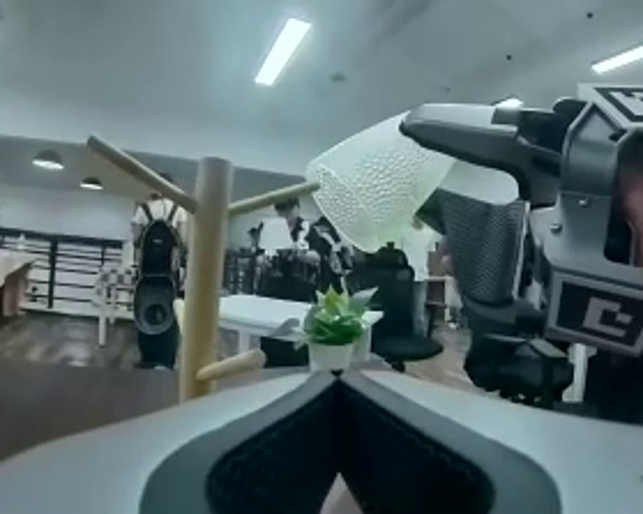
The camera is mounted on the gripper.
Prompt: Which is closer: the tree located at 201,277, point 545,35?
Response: Going with the tree located at 201,277.

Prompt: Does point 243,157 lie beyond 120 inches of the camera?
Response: yes

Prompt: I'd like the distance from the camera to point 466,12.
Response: About 281.3 centimetres.

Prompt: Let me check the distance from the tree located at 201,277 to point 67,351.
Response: About 325.0 centimetres apart.

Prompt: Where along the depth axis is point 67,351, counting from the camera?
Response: The camera is 257.3 centimetres from point 67,351.

